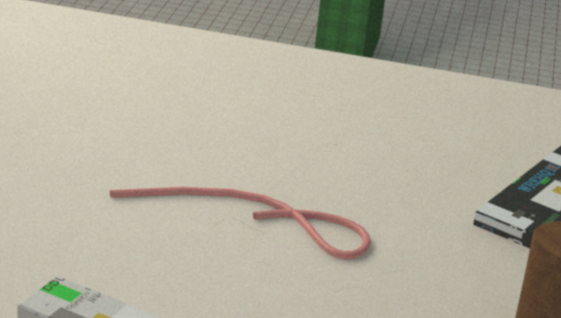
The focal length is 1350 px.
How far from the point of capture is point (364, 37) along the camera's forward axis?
2562 millimetres

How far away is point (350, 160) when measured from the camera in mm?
846

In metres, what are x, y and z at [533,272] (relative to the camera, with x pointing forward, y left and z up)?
(0.656, -0.123, -0.055)

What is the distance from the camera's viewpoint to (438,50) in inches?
113.22

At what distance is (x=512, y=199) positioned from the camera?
2.627 feet

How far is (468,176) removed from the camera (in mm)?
842

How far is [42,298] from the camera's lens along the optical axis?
53.9 cm

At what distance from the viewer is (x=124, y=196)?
77.9cm

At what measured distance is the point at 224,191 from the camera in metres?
0.79

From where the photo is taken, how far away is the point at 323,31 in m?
2.57
